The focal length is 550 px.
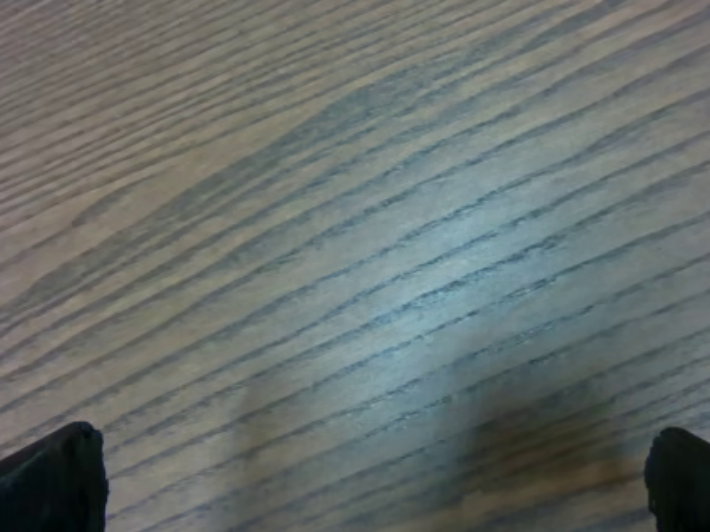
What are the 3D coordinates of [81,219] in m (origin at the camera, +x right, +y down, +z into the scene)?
(-0.088, -0.015, 0.180)

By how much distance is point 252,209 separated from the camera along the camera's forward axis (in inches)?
6.56

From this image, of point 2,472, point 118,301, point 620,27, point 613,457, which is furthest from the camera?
point 118,301

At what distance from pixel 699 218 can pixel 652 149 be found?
2.2cm

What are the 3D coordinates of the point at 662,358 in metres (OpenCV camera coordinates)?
(0.078, 0.023, 0.132)

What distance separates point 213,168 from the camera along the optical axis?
0.566 ft

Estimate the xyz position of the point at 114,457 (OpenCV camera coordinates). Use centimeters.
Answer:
(-6.9, 5.5, 16.1)

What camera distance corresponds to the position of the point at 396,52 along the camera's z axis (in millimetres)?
166

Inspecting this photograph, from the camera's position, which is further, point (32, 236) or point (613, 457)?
point (32, 236)

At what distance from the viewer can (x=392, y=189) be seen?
0.157m

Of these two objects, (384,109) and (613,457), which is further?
(384,109)

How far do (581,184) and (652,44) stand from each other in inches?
1.84

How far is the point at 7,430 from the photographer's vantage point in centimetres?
17.1

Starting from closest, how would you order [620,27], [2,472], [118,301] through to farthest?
[2,472], [620,27], [118,301]

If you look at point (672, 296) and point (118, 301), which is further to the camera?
point (118, 301)

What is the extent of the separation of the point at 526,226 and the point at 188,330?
0.335 feet

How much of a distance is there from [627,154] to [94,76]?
17.4cm

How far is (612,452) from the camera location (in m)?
0.131

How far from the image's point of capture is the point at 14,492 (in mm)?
74

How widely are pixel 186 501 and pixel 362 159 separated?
4.27 inches

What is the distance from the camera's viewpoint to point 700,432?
0.416 feet

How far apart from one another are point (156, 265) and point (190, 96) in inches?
2.23

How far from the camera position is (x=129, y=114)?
18.4 centimetres
